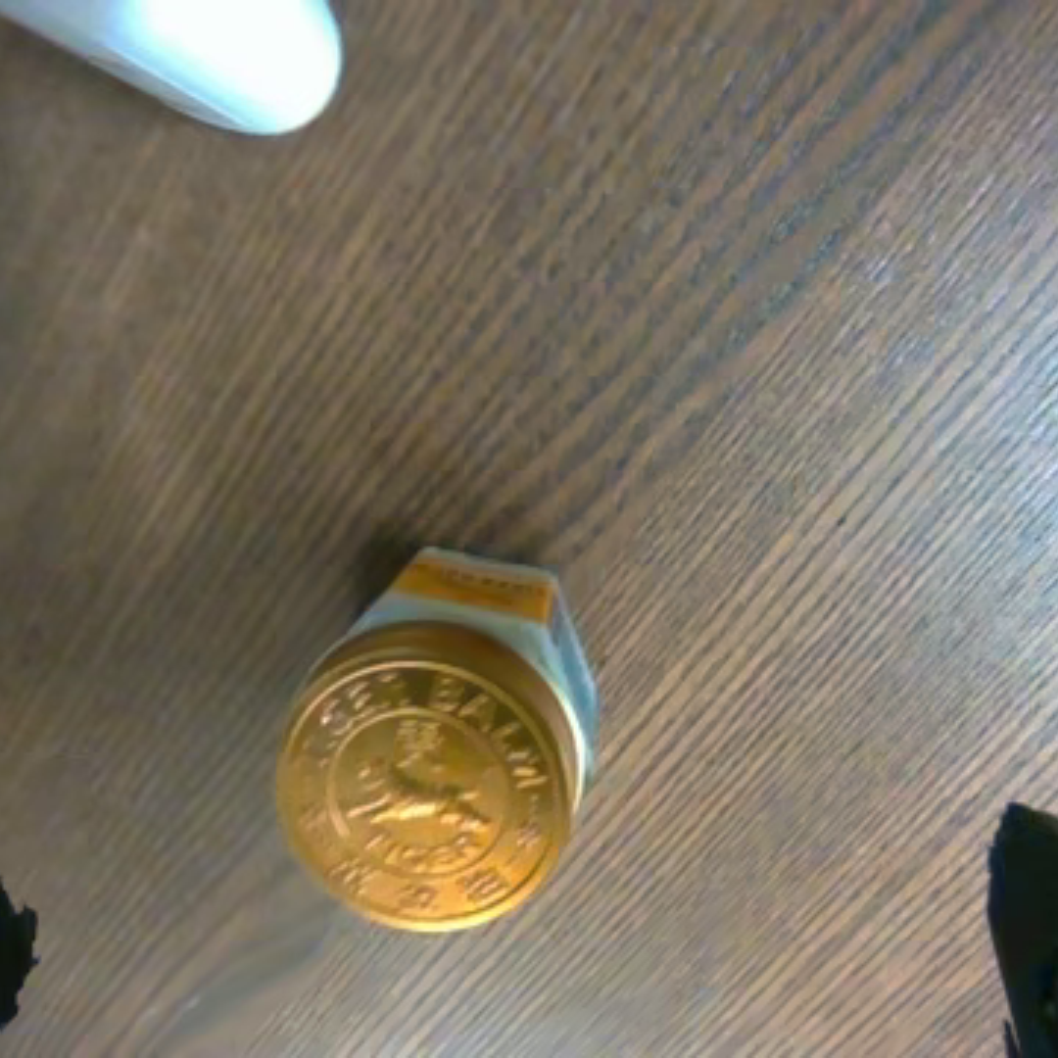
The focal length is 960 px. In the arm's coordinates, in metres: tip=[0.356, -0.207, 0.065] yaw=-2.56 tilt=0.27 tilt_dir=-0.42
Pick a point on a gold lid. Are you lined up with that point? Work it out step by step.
Gold lid: pixel (427, 777)
Going straight down, the gripper lands at: (483, 771)
Error right in the image ≈ -0.007 m
Error up in the image ≈ -0.001 m
Image right, in the arm's axes = (cos(yaw), sin(yaw)) = (cos(-2.56), sin(-2.56)) = (-0.836, -0.549)
Image up, in the arm's axes = (-sin(yaw), cos(yaw)) = (0.549, -0.836)
Move = error right × image right + error up × image up = -0.007 × (-0.836, -0.549) + (-0.001) × (0.549, -0.836) = (0.005, 0.005) m
New position = tip + move = (0.356, -0.207) + (0.005, 0.005) = (0.361, -0.202) m
Distance to move = √(0.005² + 0.005²) = 0.007 m
Lined up (within 0.02 m)? 0.007 < 0.02, so yes
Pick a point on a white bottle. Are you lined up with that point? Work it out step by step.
White bottle: pixel (233, 57)
Going straight down, the gripper lands at: (483, 771)
Error right in the image ≈ -0.036 m
Error up in the image ≈ 0.089 m
Image right, in the arm's axes = (cos(yaw), sin(yaw)) = (cos(-2.56), sin(-2.56)) = (-0.836, -0.549)
Image up, in the arm's axes = (-sin(yaw), cos(yaw)) = (0.549, -0.836)
Move = error right × image right + error up × image up = -0.036 × (-0.836, -0.549) + 0.089 × (0.549, -0.836) = (0.079, -0.055) m
New position = tip + move = (0.356, -0.207) + (0.079, -0.055) = (0.435, -0.262) m
Distance to move = √(0.079² + (-0.055)²) = 0.096 m
Lined up (within 0.02 m)? 0.096 ≥ 0.02, so no
